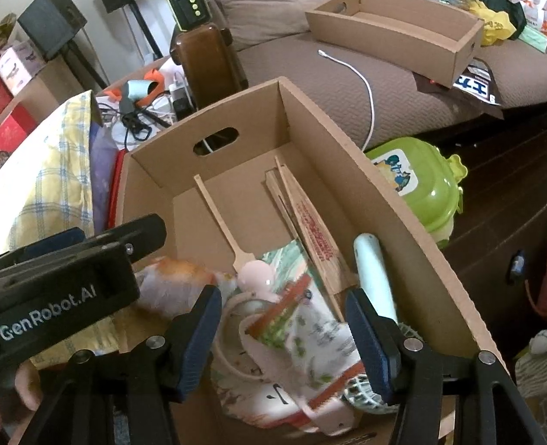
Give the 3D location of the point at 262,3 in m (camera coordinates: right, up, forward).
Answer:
(-0.036, 0.591, 0.542)

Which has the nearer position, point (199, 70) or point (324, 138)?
point (324, 138)

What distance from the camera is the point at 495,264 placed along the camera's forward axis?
21.63 inches

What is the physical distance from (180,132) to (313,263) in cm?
23.6

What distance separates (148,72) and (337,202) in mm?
682

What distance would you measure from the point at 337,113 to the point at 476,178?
636 mm

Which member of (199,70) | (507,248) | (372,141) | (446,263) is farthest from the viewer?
(507,248)

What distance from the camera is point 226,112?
12.78 inches

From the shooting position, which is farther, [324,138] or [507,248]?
[507,248]

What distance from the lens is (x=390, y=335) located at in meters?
0.08

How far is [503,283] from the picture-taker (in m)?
0.52

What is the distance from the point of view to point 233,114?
0.33m

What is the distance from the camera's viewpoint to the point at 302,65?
49.0cm

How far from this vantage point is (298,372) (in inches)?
7.60

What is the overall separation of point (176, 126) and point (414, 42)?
433 millimetres

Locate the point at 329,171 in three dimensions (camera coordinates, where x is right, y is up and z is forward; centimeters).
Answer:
(6.2, 5.6, 28.8)

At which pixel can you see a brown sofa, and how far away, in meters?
(398, 76), 0.418 meters

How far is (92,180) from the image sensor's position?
0.25 m
